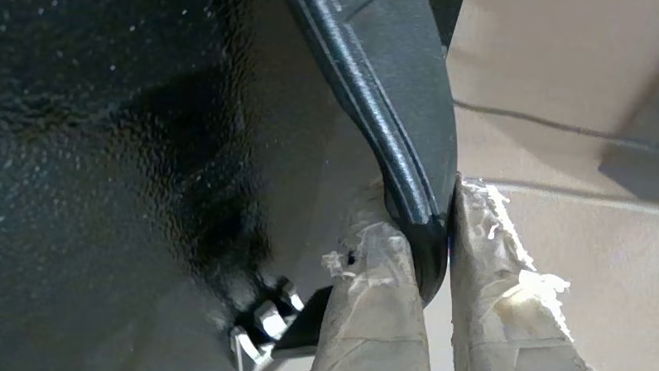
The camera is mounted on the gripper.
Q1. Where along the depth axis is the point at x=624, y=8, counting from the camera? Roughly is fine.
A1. ~0.30 m

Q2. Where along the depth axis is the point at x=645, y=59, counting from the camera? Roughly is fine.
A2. ~0.30 m

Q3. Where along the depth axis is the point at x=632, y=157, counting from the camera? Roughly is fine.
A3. ~0.34 m

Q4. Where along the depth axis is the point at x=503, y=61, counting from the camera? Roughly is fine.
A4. ~0.37 m

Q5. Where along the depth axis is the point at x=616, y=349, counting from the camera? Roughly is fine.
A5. ~0.45 m

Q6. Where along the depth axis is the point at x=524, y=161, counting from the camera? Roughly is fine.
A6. ~0.41 m

